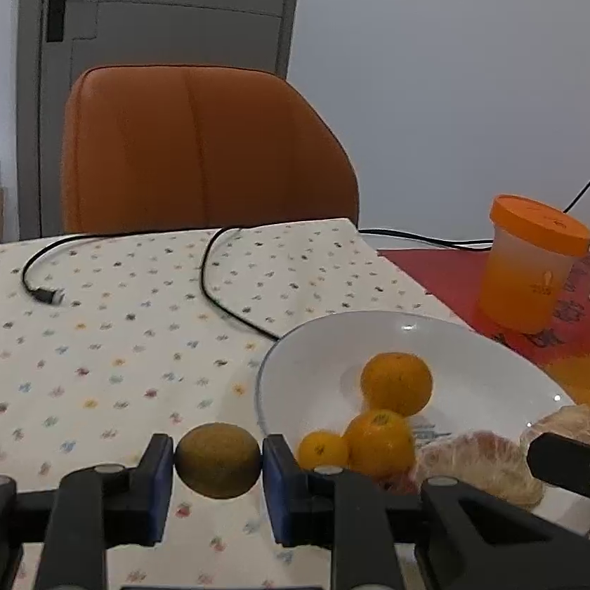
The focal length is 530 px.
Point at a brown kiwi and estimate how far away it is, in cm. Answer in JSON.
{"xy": [216, 459], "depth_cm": 14.0}
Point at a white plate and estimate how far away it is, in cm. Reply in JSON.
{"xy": [458, 338], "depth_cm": 33.4}
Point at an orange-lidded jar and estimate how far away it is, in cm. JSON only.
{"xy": [536, 261], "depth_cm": 39.5}
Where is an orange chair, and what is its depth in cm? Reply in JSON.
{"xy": [197, 149], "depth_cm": 68.3}
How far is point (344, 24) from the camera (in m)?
1.32
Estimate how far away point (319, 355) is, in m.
0.31
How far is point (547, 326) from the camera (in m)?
0.45
